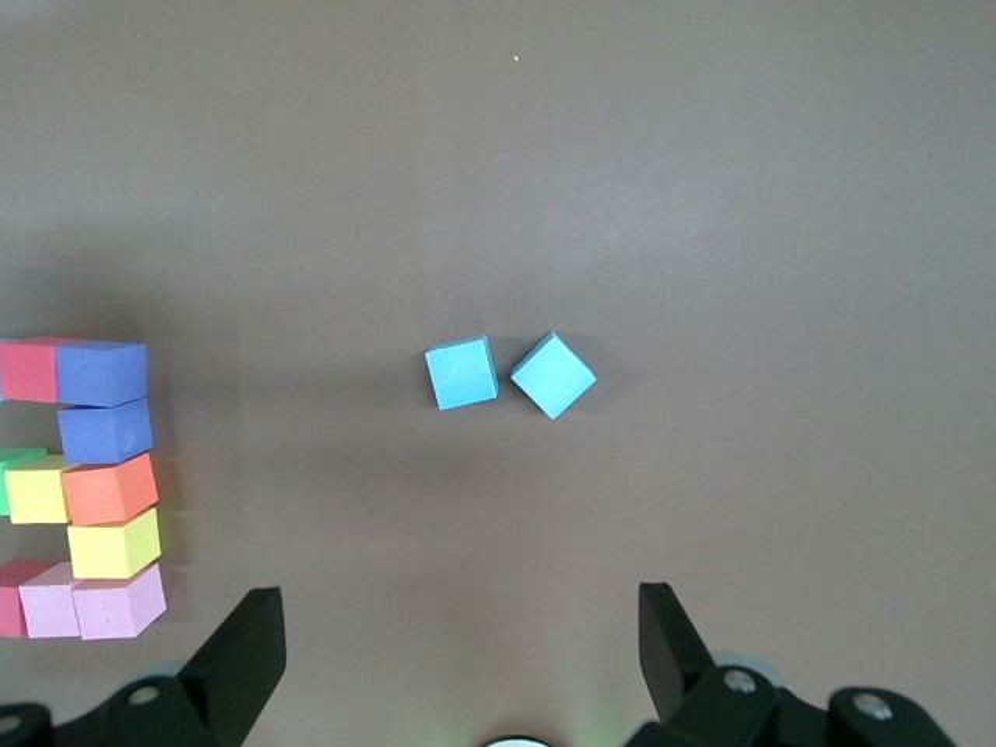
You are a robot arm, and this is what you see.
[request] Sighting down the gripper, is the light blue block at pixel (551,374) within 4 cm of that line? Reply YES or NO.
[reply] NO.
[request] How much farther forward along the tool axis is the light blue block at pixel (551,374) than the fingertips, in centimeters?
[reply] 43.9 cm.
